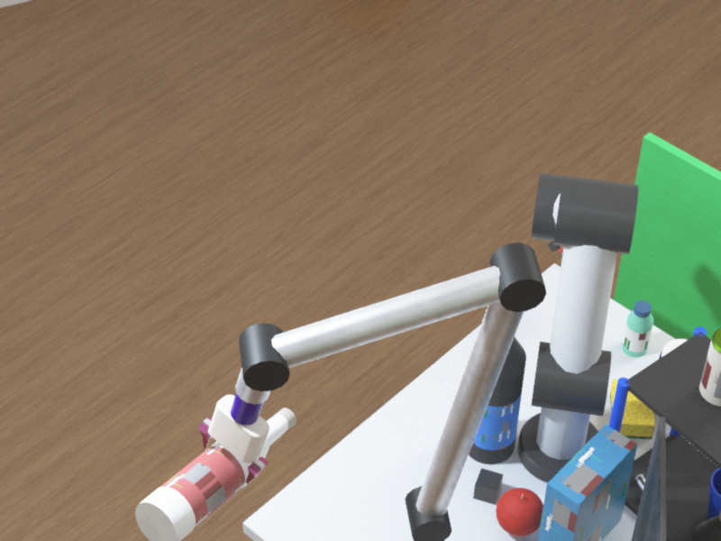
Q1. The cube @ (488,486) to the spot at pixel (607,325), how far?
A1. 47 cm

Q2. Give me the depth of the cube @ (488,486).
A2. 271 cm

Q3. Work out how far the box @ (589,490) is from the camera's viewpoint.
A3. 250 cm

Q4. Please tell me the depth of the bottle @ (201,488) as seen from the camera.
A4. 228 cm

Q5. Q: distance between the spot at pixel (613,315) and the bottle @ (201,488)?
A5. 106 cm

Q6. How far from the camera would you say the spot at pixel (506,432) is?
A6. 274 cm

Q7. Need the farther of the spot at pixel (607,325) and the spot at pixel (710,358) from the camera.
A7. The spot at pixel (607,325)

